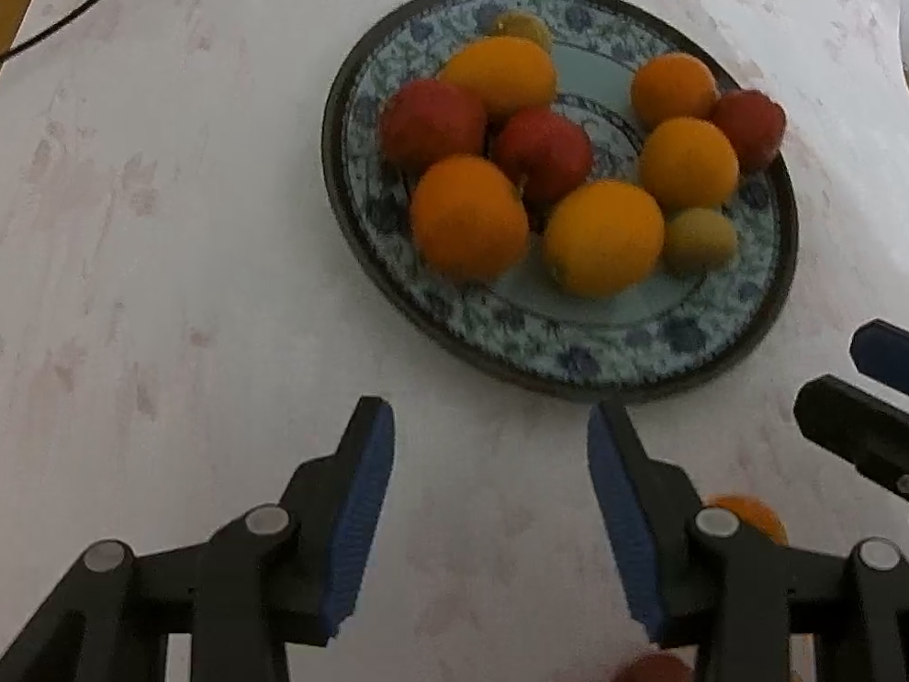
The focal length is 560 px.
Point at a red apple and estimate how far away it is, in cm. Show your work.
Location: (543, 149)
Opposite edges: (514, 114), (572, 188)
Size in the image = sqrt((572 - 514)^2 + (188 - 114)^2) = 94 px
Physical size ≈ 2.9 cm
Distance = focal length * physical size / size in the image = 560 * 2.9 / 94 = 17.3 cm
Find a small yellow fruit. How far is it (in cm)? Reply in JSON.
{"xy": [507, 71], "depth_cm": 17.6}
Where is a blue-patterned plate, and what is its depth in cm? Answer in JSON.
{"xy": [665, 336], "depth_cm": 17.4}
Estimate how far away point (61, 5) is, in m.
0.184
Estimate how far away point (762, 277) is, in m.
0.185
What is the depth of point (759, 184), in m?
0.206
